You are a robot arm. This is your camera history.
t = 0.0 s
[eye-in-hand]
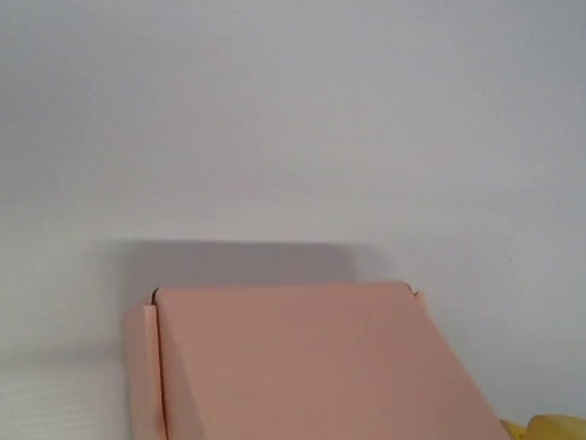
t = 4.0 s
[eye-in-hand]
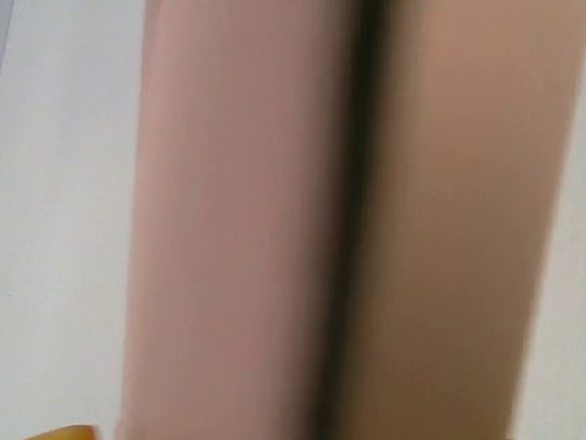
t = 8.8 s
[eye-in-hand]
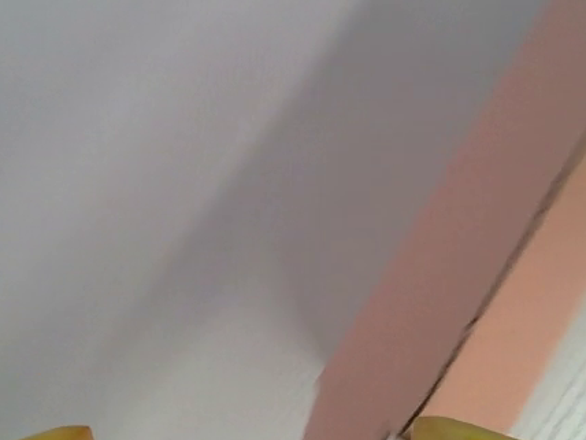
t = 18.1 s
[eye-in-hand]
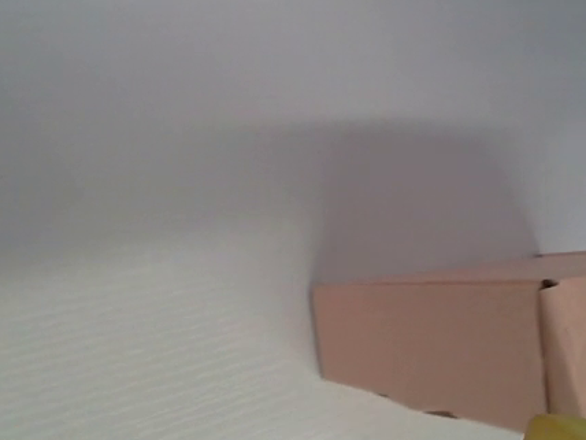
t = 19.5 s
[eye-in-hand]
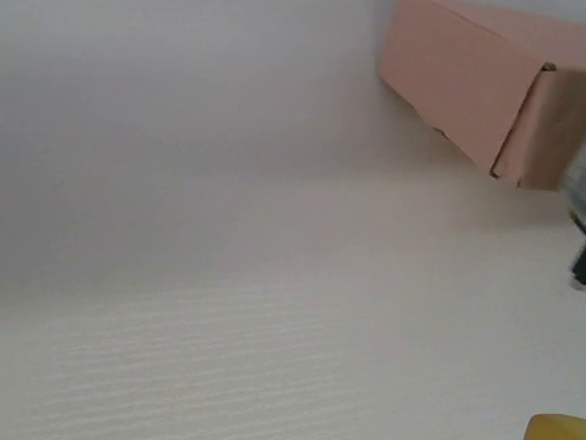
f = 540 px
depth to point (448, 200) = 28.0cm
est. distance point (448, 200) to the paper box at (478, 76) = 9.7cm
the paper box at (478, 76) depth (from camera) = 19.3cm
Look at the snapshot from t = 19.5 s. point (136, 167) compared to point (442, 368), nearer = point (136, 167)
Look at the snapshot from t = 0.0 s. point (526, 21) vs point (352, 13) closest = point (352, 13)
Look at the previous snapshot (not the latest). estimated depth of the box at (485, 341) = 15.5cm
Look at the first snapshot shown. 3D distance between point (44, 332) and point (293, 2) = 25.8cm
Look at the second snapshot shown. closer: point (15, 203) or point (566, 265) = point (566, 265)
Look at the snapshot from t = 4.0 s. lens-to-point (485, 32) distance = 5.7cm
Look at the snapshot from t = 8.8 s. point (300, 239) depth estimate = 25.2cm
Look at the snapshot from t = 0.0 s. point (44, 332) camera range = 22.1cm
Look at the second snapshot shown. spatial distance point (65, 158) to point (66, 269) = 8.2cm
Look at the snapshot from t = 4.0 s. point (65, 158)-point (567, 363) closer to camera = point (567, 363)
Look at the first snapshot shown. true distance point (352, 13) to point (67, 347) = 29.4cm
